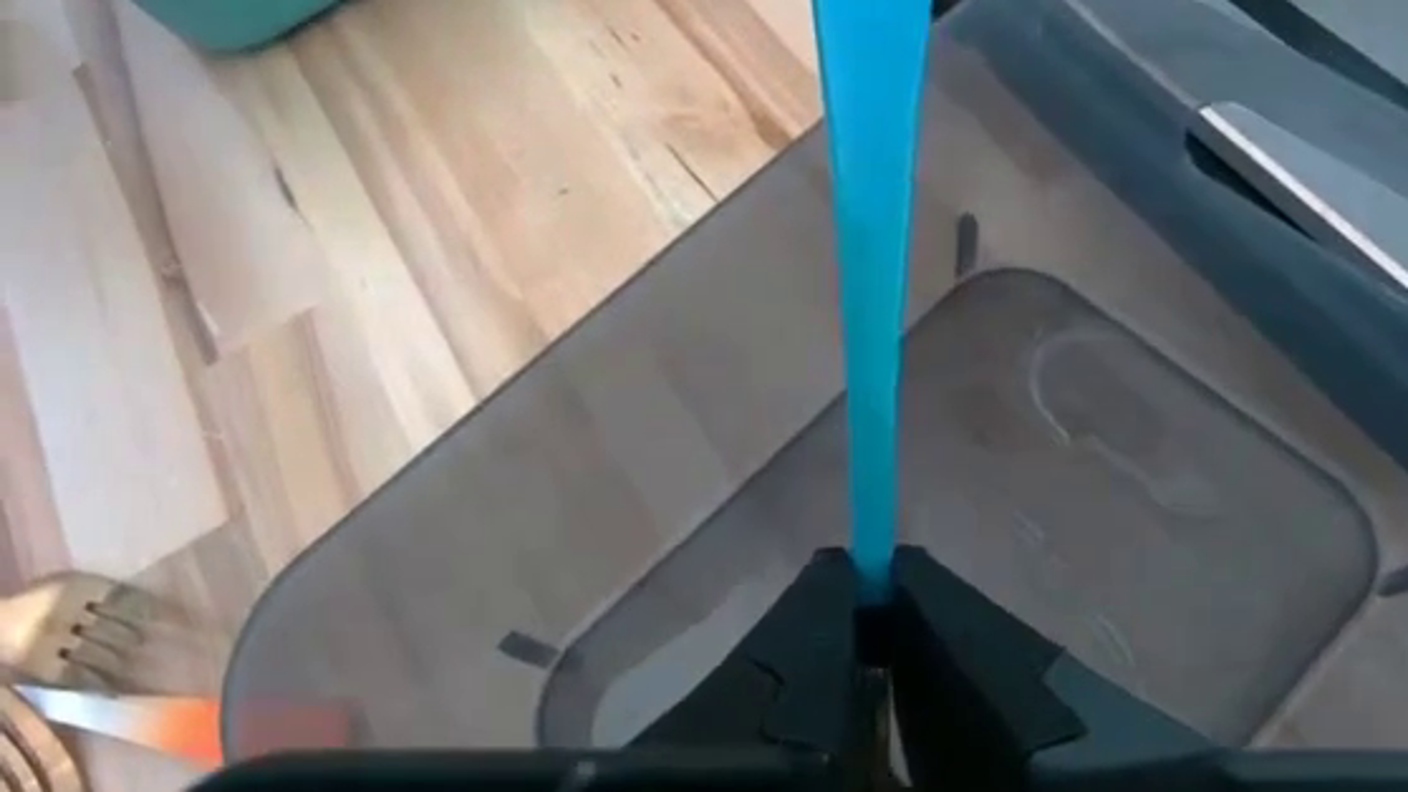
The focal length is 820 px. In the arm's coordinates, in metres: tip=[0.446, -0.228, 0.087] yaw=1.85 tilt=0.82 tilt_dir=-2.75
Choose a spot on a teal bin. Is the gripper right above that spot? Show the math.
Teal bin: at (228, 16)
Where the gripper would land: (881, 578)
Offset right in the image ≈ -0.207 m
Offset up in the image ≈ 0.213 m
Image right, in the arm's axes = (cos(yaw), sin(yaw)) = (cos(1.85), sin(1.85)) = (-0.276, 0.961)
Image up, in the arm's axes = (-sin(yaw), cos(yaw)) = (-0.961, -0.276)
Move = offset right · image right + offset up · image up = -0.207 · (-0.276, 0.961) + 0.213 · (-0.961, -0.276) = (-0.148, -0.258) m
Goal = tip + move = (0.446, -0.228) + (-0.148, -0.258) = (0.298, -0.486) m
Length of the move = √((-0.148)² + (-0.258)²) = 0.297 m
Lined up (within 0.02 m)? 0.297 ≥ 0.02, so no
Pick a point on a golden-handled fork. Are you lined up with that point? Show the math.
Golden-handled fork: at (41, 785)
Where the gripper would land: (881, 578)
Offset right in the image ≈ -0.203 m
Offset up in the image ≈ -0.020 m
Image right, in the arm's axes = (cos(yaw), sin(yaw)) = (cos(1.85), sin(1.85)) = (-0.276, 0.961)
Image up, in the arm's axes = (-sin(yaw), cos(yaw)) = (-0.961, -0.276)
Move = offset right · image right + offset up · image up = -0.203 · (-0.276, 0.961) + (-0.020) · (-0.961, -0.276) = (0.075, -0.190) m
Goal = tip + move = (0.446, -0.228) + (0.075, -0.190) = (0.521, -0.418) m
Length of the move = √(0.075² + (-0.190)²) = 0.204 m
Lined up (within 0.02 m)? 0.204 ≥ 0.02, so no
